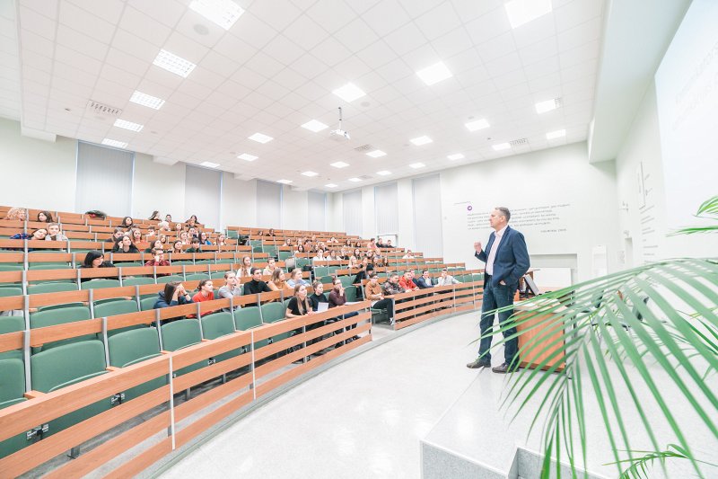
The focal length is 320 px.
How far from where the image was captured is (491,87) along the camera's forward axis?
566cm

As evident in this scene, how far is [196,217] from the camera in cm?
937

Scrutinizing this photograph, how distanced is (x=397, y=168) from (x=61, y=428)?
9.91m

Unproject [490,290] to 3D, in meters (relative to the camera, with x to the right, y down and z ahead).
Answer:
(1.06, 0.41, 2.59)

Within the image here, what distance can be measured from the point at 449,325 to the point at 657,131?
3.76 m

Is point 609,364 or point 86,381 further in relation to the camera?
point 609,364

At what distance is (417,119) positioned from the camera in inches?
273

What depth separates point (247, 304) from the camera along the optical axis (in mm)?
3746

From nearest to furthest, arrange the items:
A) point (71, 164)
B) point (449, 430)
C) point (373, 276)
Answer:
point (449, 430) < point (373, 276) < point (71, 164)

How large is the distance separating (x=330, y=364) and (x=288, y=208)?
10.1 metres

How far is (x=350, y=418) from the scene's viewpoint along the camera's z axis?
2.41m

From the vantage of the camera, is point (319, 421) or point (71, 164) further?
point (71, 164)

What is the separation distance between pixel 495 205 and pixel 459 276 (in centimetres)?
328

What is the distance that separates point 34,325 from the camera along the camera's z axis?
254 cm

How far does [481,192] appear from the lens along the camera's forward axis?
32.8 feet

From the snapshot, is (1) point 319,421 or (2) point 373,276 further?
(2) point 373,276

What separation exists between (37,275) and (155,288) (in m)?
1.21

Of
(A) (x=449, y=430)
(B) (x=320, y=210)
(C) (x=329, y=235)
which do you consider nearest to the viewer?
(A) (x=449, y=430)

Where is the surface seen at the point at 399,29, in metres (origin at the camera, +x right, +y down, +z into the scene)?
(0.54, -2.80, 4.27)

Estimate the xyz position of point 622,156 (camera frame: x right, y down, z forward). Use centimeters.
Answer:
(556, -174, 676)

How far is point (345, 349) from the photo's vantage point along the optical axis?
371cm

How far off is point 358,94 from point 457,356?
15.4ft

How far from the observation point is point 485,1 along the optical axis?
3.81 m
